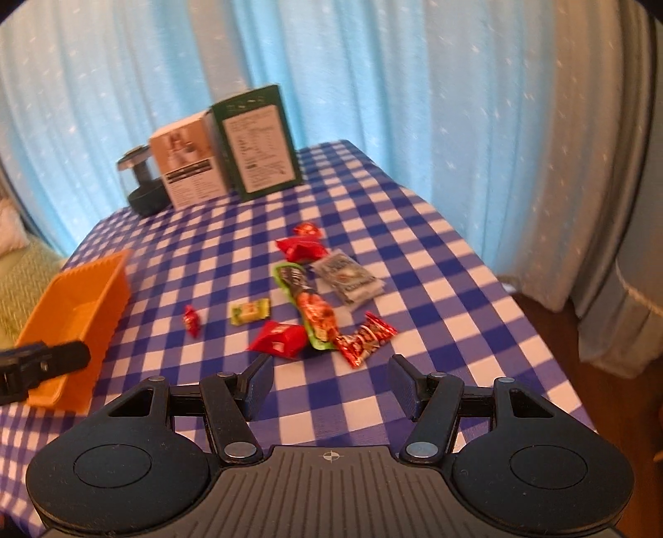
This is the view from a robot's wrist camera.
the orange tray at (81, 305) ↔ the dark red candy at (284, 340) distance ... 44 cm
the orange tray at (81, 305) or the dark red candy at (284, 340) nearer camera ... The dark red candy
the dark red candy at (284, 340) width (real) ... 3 cm
